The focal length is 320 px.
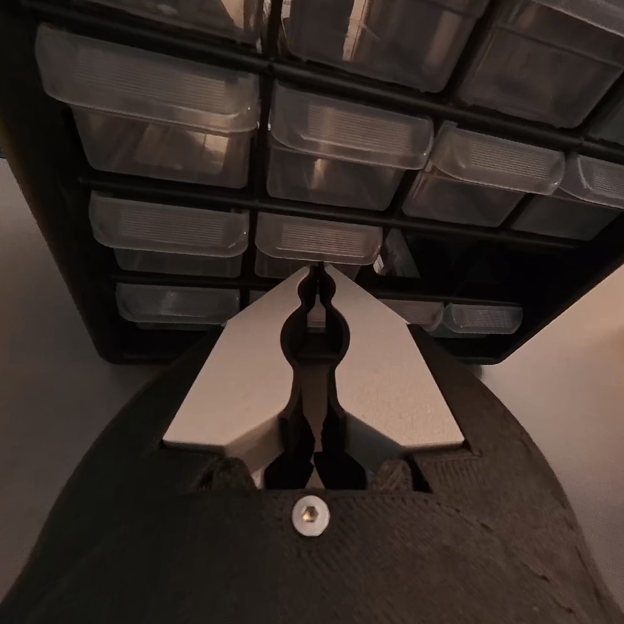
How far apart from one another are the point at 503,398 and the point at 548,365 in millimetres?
69

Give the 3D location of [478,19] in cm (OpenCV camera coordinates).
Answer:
(4.7, -8.4, 8.4)

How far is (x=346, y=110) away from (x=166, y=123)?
5.4 cm

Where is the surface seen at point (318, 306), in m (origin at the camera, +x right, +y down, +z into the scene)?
(0.004, -0.004, 0.168)

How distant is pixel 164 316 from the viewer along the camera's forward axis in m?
0.155

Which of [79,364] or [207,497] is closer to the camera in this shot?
[207,497]

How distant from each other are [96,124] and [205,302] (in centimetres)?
8.2

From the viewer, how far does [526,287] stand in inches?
7.82

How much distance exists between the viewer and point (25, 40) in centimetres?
7.4

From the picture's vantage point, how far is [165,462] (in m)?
0.064

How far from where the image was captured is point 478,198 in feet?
0.436

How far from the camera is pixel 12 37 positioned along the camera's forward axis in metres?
0.072

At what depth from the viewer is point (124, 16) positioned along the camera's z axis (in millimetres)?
77

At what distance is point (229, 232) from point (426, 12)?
92 millimetres

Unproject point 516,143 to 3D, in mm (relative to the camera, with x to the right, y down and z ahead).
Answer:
(77, -64, 113)

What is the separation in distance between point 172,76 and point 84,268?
0.078 m

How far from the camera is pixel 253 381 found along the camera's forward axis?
7.9cm

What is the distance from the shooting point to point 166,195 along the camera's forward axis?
11.4cm

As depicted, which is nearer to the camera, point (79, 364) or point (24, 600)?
point (24, 600)

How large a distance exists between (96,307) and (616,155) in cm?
22.6
